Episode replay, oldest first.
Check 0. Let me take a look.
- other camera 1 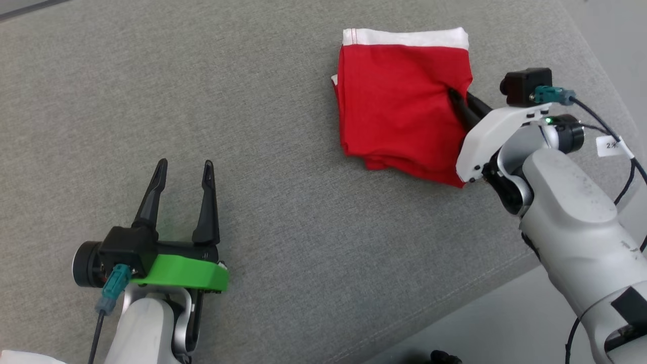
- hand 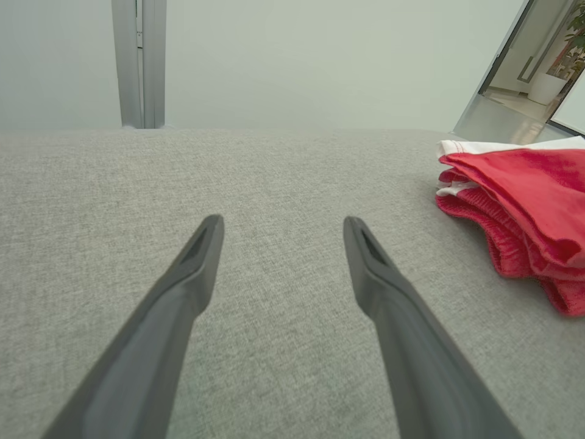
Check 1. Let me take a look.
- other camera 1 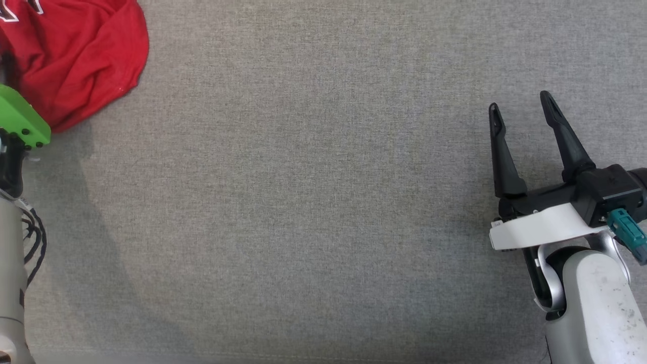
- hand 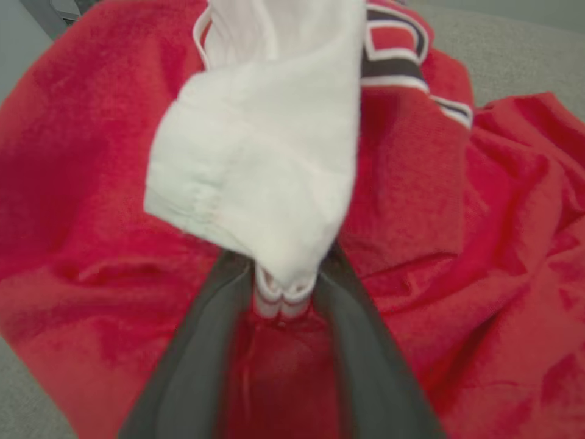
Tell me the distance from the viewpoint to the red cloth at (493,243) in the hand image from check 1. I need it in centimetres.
Measured from the camera, the red cloth at (493,243) in the hand image from check 1 is 10.6 centimetres away.
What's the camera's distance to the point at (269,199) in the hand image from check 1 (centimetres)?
As far as I can tell, the point at (269,199) in the hand image from check 1 is 7.6 centimetres from the camera.
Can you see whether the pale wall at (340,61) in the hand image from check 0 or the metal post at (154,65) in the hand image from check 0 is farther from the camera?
Given the pale wall at (340,61) in the hand image from check 0 and the metal post at (154,65) in the hand image from check 0, the farther one from the lens is the pale wall.
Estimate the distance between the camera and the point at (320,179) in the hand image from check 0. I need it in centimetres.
Seen from the camera, the point at (320,179) in the hand image from check 0 lies at a depth of 25.1 centimetres.
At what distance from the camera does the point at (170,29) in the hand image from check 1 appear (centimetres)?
The point at (170,29) in the hand image from check 1 has a depth from the camera of 12.6 centimetres.
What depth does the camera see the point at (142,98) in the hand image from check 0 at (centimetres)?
The distance between the lens and the point at (142,98) in the hand image from check 0 is 51.2 centimetres.
